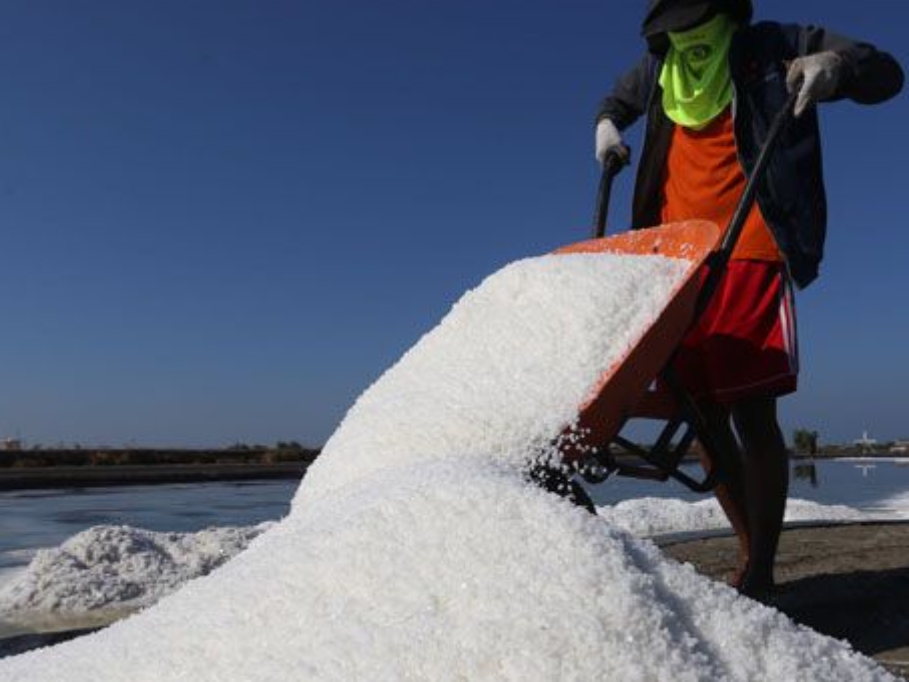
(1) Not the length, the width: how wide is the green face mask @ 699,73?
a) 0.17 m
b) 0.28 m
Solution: a
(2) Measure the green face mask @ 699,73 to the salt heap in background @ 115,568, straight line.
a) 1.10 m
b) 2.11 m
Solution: b
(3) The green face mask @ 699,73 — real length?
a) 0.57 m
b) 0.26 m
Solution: b
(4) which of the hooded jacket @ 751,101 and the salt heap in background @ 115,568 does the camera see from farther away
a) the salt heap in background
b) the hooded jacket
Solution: a
